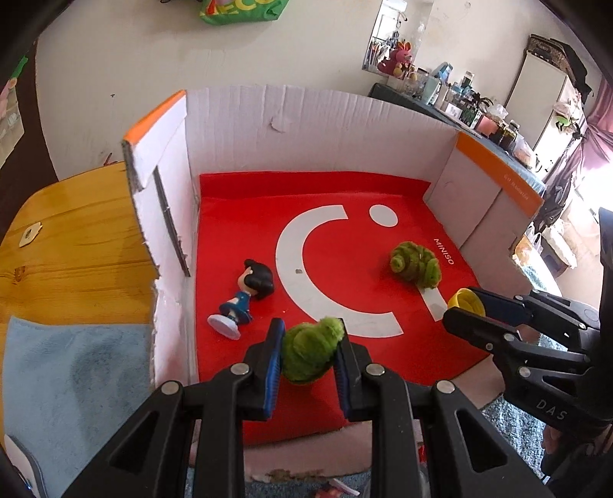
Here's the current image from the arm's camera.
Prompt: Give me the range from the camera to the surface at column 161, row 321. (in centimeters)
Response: The camera is 9.1 centimeters from the surface at column 161, row 321.

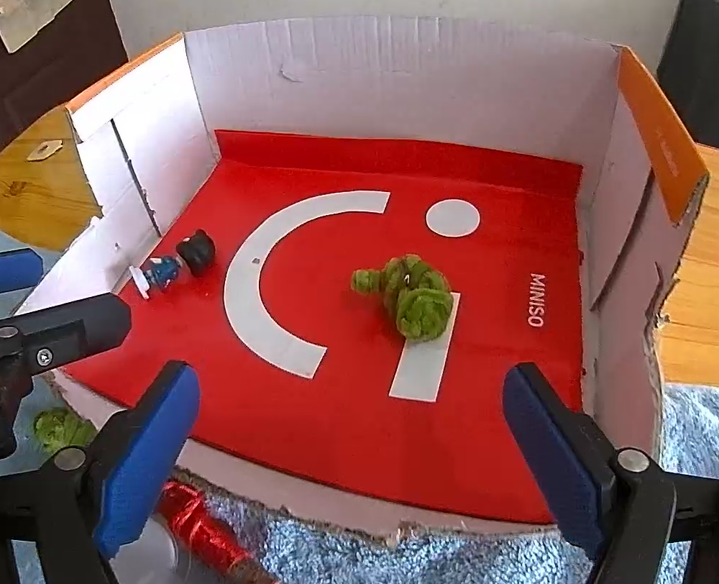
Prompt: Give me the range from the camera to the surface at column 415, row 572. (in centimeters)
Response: The camera is 14.4 centimeters from the surface at column 415, row 572.

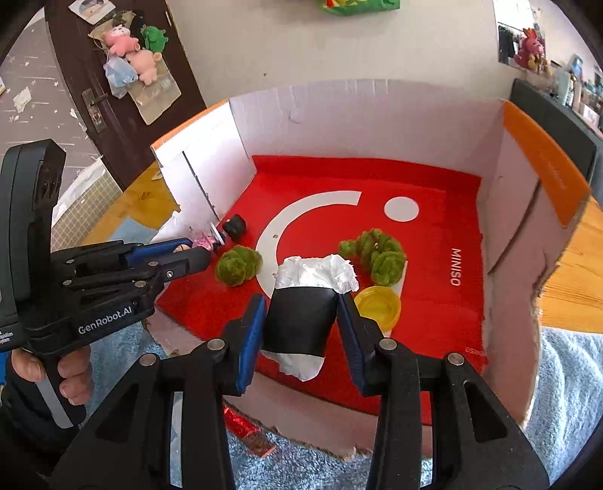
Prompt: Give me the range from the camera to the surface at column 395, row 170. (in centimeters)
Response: The camera is 20.7 centimeters from the surface at column 395, row 170.

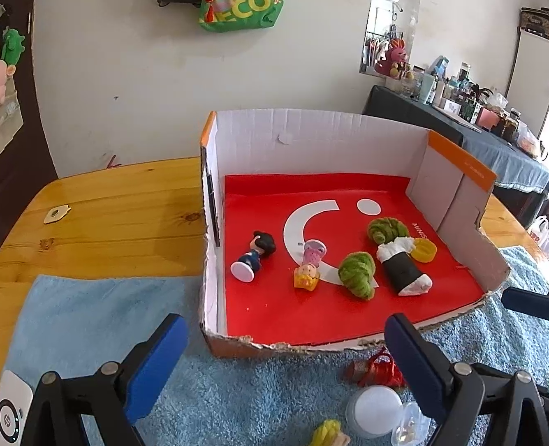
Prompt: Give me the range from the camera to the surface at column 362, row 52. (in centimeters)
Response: The camera is 103.3 centimeters from the surface at column 362, row 52.

